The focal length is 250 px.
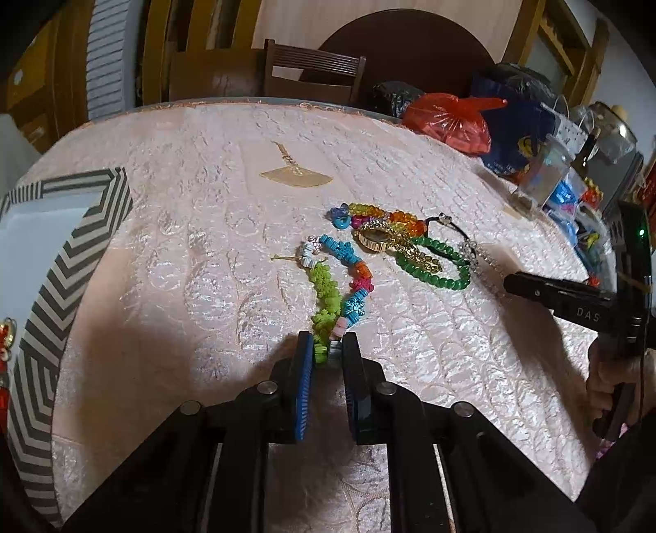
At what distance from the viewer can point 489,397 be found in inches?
4.99

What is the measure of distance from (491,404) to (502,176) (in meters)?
0.639

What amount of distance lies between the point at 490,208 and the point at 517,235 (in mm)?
61

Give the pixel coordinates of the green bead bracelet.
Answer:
[435,263]

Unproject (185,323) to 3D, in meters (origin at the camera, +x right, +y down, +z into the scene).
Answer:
(-0.076, 0.025, 0.117)

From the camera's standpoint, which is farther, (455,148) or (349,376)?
(455,148)

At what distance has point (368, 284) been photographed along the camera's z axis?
15.6 cm

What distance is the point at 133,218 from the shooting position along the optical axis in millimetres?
152

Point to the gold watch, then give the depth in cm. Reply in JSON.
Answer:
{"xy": [379, 240], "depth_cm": 19.0}

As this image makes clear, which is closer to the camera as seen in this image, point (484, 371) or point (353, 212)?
point (484, 371)

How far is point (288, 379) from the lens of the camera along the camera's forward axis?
0.281 feet

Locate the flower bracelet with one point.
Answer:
(336, 283)

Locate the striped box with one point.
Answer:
[62, 267]

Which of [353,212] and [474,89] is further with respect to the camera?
[474,89]

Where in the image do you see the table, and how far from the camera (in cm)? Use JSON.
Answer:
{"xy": [205, 205], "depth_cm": 17.9}

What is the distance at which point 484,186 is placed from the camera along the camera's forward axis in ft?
1.304

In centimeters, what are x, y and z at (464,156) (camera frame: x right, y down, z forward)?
(30.7, -26.8, 46.3)

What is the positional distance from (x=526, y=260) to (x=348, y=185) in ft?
0.826

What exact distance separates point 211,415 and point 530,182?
553 millimetres

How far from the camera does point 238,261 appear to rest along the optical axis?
15.2cm

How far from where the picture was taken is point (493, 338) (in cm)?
16.0

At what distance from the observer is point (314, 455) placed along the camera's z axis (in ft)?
0.302
